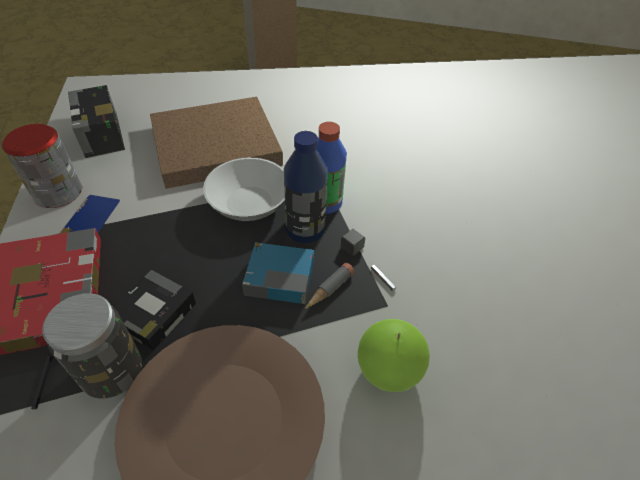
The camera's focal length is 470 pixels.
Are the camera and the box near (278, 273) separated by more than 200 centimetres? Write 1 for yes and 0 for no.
0
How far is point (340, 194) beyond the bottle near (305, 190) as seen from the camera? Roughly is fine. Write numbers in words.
eleven centimetres
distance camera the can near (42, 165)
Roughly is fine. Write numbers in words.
sixty-seven centimetres
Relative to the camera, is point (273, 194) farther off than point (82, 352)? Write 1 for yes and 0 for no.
1
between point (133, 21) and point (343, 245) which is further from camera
point (133, 21)
